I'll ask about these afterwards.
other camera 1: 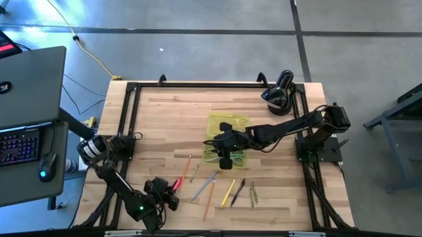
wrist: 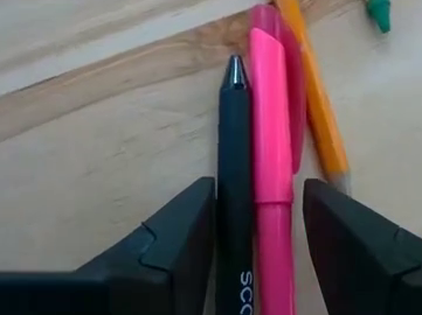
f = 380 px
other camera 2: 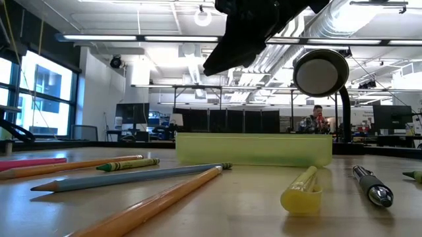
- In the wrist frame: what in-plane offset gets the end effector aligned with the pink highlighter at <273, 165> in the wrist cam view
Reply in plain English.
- You'd go 0.1 cm right and 1.6 cm up.
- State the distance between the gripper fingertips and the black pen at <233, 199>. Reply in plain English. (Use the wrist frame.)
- 2.2 cm, roughly.
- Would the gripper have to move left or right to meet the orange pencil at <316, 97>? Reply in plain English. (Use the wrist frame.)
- Looks like right.
